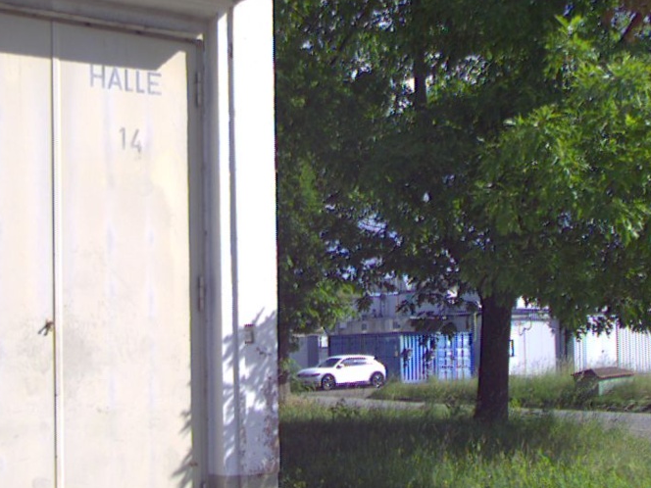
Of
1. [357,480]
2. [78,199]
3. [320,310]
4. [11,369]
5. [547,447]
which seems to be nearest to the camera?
[11,369]

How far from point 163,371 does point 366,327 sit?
148 ft

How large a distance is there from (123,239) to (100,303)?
46 cm

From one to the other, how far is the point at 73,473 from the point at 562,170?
3.97 m

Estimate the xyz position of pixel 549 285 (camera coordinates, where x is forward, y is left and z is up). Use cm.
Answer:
(813, -176, -33)

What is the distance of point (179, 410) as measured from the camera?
266 inches

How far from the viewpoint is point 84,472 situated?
246 inches

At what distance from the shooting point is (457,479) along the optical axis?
28.2ft

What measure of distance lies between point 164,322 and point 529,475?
4.16m

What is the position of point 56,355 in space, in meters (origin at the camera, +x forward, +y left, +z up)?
(6.26, 1.79, -0.71)

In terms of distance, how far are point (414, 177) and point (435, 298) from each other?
4.99 metres

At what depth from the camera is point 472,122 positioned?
31.7ft

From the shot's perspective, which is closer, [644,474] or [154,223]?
[154,223]

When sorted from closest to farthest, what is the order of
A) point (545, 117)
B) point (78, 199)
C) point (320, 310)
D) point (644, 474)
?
point (78, 199)
point (545, 117)
point (644, 474)
point (320, 310)

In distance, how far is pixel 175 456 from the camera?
668 cm

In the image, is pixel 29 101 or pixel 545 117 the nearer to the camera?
pixel 29 101

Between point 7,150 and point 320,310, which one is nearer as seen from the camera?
point 7,150

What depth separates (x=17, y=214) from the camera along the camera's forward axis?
20.3ft

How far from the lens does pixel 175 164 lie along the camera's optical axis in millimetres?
6930

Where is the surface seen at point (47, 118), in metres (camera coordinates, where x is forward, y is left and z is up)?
(6.37, 1.85, 0.81)

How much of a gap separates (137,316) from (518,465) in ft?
14.1

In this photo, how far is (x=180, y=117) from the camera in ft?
23.0

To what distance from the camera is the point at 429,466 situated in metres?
9.12
